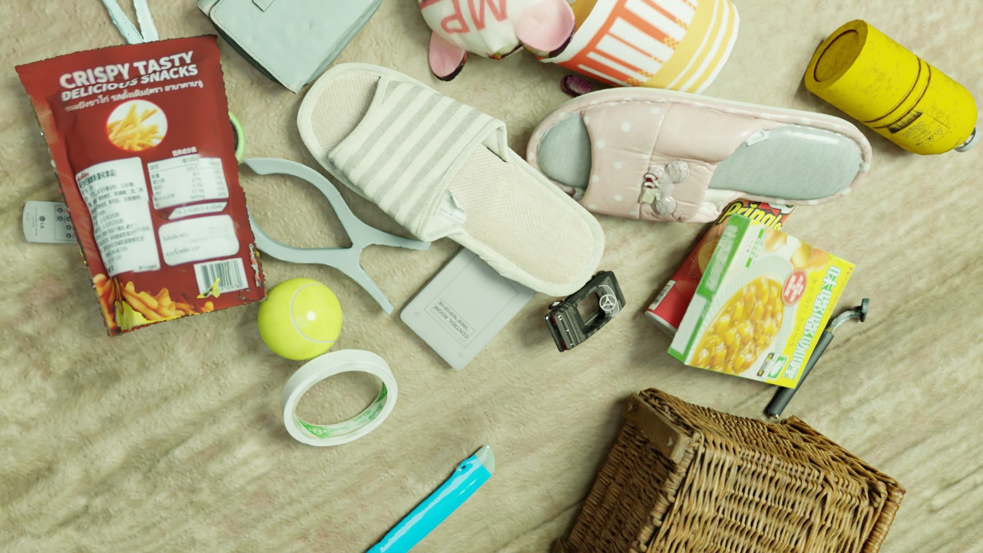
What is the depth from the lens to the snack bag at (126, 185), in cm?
51.5
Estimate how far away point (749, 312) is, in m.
0.613
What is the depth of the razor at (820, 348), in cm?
68.9
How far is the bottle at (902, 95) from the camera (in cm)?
64.2
